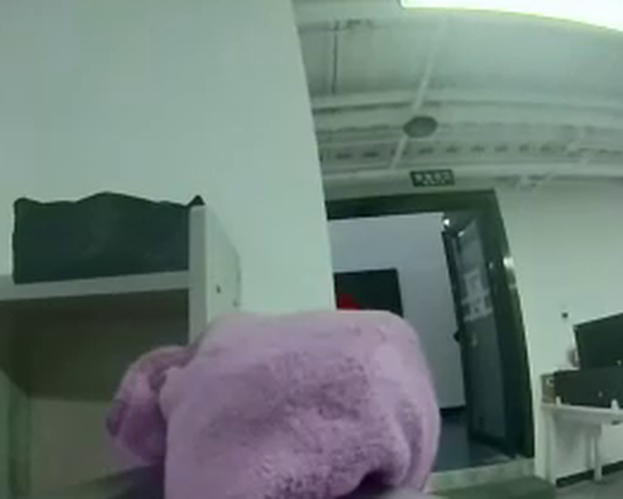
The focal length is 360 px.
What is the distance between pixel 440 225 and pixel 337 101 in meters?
2.308

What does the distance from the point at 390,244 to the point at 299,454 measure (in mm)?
3996

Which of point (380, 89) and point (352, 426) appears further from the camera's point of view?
point (380, 89)

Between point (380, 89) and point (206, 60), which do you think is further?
point (380, 89)

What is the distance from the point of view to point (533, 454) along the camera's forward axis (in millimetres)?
2697

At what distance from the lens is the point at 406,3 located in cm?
128.9

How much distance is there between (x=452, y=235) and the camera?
3931 millimetres

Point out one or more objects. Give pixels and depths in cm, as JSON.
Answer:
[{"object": "cloth", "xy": [263, 447], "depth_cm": 7.3}]

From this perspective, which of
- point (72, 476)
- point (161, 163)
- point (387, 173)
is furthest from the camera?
point (387, 173)

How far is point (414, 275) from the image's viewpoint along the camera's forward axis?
388.9cm

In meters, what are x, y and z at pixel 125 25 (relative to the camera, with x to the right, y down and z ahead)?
(-0.286, -0.381, 0.492)

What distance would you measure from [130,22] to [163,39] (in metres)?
0.094

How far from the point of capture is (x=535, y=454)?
2693mm

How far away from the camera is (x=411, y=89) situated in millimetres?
2281

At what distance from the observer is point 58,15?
0.520m

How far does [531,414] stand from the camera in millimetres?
2839

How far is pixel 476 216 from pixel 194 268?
12.741ft

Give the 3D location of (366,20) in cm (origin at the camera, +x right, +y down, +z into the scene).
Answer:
(32.4, -118.9, 176.4)
